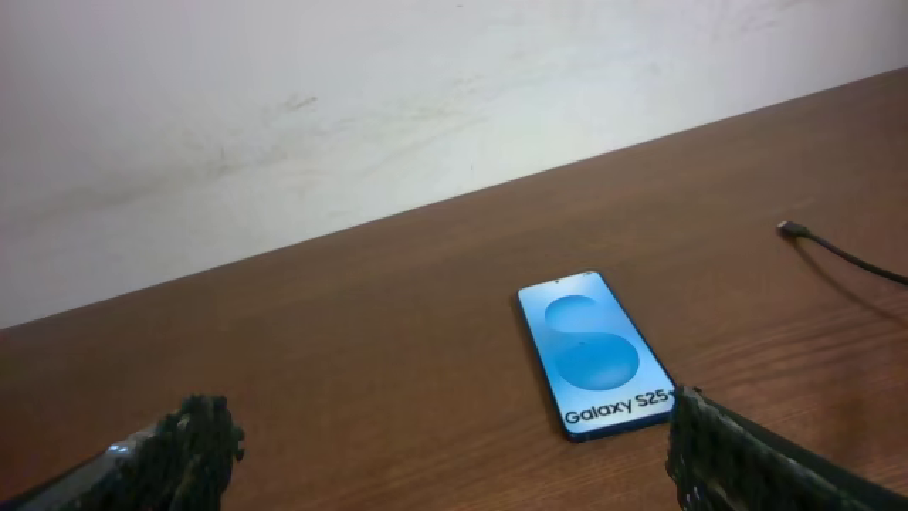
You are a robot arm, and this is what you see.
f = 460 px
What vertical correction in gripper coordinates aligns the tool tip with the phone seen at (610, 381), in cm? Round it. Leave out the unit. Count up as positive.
-13
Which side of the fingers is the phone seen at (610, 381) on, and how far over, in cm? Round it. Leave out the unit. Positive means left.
-10
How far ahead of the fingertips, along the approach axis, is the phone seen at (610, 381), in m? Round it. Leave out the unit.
0.16
